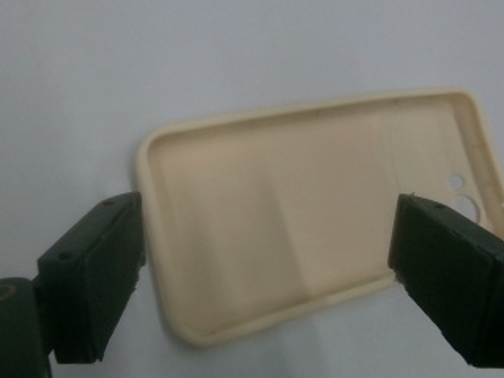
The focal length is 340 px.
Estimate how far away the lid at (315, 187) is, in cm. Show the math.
Real size ≈ 8.7 cm
Edge pixels: (289, 109), (351, 296)
Size in the image = √((351 - 289)² + (296 - 109)²) = 197 px
Depth = focal length × real size / size in the image = 340 × 8.7 / 197 = 15.0 cm
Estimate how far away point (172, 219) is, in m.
0.136
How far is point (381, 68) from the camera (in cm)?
17.5
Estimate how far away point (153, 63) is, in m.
0.145
